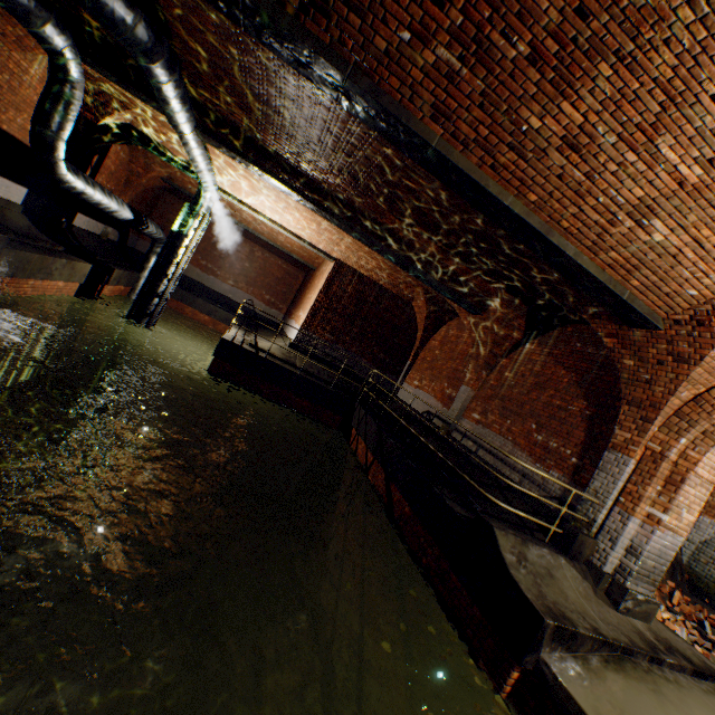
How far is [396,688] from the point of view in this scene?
570 centimetres

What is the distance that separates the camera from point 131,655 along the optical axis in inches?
263

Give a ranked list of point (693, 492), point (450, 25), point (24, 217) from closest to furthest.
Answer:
point (450, 25)
point (693, 492)
point (24, 217)

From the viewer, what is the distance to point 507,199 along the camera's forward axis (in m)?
4.73

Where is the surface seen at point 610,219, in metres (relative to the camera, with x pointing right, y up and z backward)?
(3.15, 1.72, -4.45)

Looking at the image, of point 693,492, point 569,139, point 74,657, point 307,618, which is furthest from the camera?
point 307,618

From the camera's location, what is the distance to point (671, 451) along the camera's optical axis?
5797 millimetres

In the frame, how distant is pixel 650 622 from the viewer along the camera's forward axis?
5.86 m

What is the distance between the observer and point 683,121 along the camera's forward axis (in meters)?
3.11

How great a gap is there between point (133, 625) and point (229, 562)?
270cm

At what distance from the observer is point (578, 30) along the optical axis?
2861 mm

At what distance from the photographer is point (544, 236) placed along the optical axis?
4.98 metres

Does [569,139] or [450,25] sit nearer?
[450,25]

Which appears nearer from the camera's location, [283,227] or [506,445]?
[506,445]

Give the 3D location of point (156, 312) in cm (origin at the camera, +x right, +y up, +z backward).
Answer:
(-707, 160, -1261)

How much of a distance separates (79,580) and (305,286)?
50.6 feet

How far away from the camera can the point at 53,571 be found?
7.41m

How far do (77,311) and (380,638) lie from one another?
13.6 meters

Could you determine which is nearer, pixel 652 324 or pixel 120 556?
pixel 652 324

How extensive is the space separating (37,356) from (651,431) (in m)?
16.2

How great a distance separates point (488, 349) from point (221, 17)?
922 centimetres

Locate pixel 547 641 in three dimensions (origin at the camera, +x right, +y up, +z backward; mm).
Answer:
(2279, -3402, -4277)

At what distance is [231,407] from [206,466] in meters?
2.17
